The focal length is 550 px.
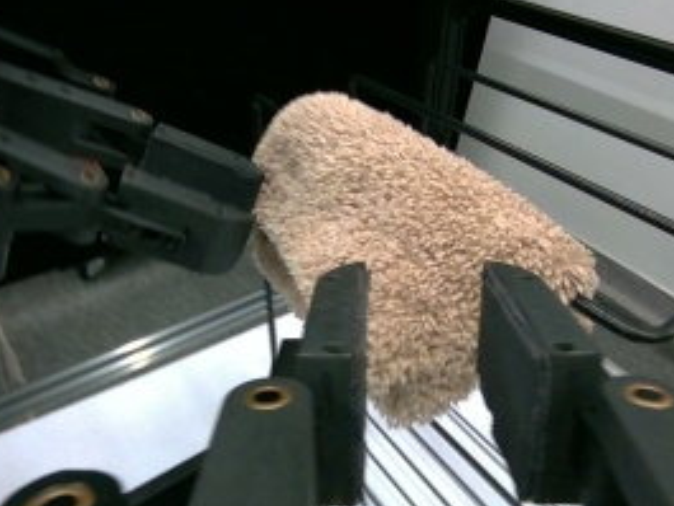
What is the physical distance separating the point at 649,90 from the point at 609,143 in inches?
6.55

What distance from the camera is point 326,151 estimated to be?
18.2 cm

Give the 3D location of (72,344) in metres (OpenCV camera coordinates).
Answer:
(-0.638, 0.223, 1.379)

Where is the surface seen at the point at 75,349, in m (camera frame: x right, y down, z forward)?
(-0.625, 0.233, 1.364)

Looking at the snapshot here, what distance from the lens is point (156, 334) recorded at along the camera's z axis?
4.615 ft

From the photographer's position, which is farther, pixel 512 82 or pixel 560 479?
pixel 512 82

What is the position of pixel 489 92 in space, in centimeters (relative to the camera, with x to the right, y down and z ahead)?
(46.0, -48.0, 164.4)

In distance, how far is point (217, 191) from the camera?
0.195 m

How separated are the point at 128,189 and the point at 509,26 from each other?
1569 mm

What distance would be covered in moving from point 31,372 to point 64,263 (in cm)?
30.2

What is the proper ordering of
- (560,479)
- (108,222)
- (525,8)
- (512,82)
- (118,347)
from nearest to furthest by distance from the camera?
(560,479)
(108,222)
(525,8)
(118,347)
(512,82)

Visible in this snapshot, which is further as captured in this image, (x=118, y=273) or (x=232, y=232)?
(x=118, y=273)

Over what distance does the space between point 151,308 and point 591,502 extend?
4.950 ft

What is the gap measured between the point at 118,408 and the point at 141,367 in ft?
3.111

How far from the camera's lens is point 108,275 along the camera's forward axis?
1.587 metres

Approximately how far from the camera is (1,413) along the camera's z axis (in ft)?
4.016

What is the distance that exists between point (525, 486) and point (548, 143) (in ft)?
5.221

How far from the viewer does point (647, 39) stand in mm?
946

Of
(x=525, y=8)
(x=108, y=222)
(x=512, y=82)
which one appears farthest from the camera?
(x=512, y=82)

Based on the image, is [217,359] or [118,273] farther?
[118,273]

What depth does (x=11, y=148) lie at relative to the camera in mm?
154

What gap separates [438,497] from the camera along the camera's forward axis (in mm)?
369

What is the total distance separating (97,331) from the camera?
1411 mm
